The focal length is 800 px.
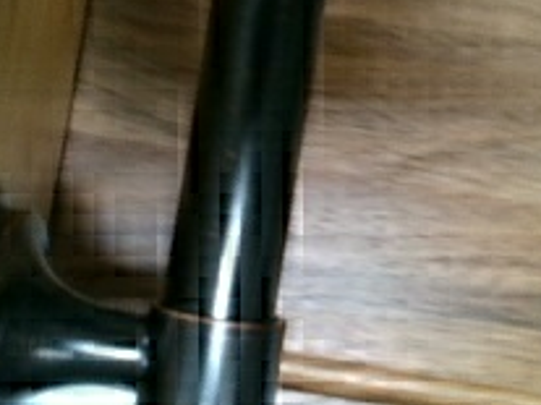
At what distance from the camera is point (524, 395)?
0.705 ft

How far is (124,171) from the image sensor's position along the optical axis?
0.705ft

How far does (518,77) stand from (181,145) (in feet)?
0.301

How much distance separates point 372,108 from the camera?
0.702 ft

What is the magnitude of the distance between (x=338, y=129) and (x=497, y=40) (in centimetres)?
4.9

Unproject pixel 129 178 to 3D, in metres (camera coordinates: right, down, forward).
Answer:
(-0.038, -0.006, 0.215)

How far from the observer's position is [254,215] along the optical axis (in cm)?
14.3

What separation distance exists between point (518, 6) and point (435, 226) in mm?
63

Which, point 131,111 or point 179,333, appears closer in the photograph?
point 179,333

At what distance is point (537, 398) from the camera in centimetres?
21.5

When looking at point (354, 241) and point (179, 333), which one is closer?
point (179, 333)

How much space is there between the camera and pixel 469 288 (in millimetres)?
214

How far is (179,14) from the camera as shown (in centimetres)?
21.4

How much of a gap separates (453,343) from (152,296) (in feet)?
0.263

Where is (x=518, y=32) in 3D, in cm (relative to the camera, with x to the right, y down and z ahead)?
(6.6, -4.5, 21.4)

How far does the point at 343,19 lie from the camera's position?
0.701ft

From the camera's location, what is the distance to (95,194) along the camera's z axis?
0.215 m

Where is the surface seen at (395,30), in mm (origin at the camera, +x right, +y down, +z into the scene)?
(34, -46, 214)
